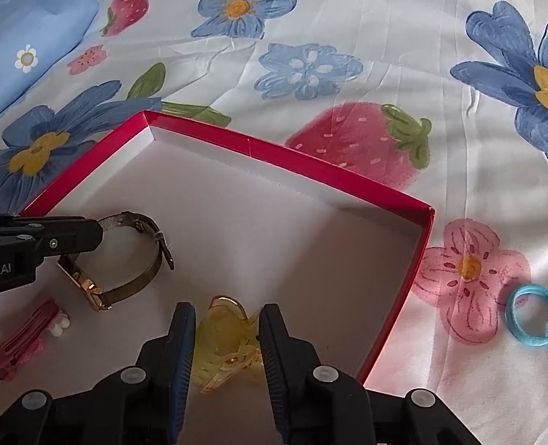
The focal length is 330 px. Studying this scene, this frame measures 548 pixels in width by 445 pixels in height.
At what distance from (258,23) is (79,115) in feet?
0.832

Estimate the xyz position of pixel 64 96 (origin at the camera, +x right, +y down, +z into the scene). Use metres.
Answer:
(-0.294, -0.187, 0.382)

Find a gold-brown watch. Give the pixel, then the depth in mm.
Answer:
(129, 283), 157 mm

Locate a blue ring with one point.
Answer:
(533, 316)

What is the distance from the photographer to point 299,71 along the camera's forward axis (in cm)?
32.8

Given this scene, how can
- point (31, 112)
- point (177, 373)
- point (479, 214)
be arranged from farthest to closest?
point (31, 112)
point (479, 214)
point (177, 373)

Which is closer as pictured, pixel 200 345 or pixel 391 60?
pixel 200 345

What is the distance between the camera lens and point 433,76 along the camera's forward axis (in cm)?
29.4

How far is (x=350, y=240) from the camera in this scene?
17.3 centimetres

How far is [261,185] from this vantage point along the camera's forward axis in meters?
0.202

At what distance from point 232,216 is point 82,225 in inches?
3.40

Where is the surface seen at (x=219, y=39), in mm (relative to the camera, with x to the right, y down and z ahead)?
(-62, -234, 373)

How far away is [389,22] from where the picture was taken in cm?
33.7

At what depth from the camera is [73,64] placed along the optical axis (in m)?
0.434

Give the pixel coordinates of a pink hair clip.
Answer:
(22,342)

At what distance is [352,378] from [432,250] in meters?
0.137

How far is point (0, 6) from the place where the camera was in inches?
15.50

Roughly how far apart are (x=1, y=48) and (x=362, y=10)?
57.7 centimetres

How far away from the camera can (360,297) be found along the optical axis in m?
0.152

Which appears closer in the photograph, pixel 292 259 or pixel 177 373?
pixel 177 373
